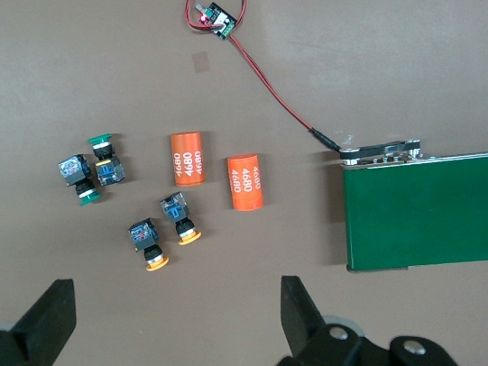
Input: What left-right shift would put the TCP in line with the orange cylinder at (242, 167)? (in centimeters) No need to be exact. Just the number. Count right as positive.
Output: 7
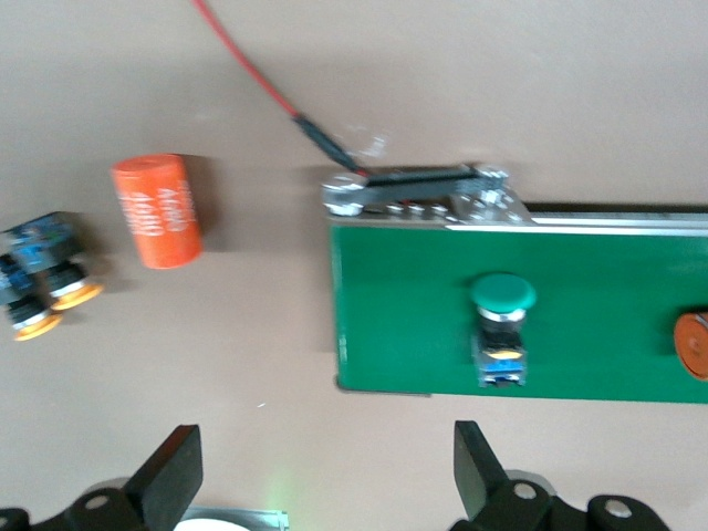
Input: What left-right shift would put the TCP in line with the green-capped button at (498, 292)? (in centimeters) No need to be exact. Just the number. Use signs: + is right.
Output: 11
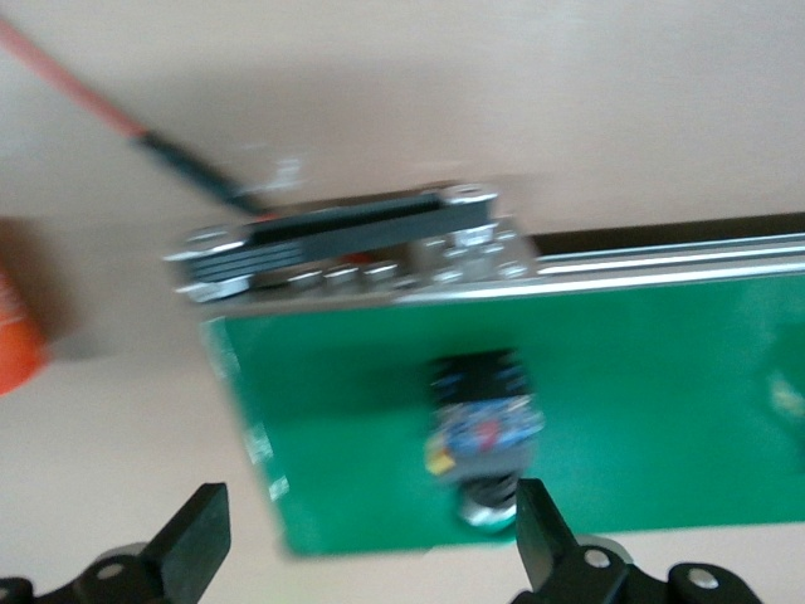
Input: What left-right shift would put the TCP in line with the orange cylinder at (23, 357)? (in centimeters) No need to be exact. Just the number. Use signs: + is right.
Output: -18
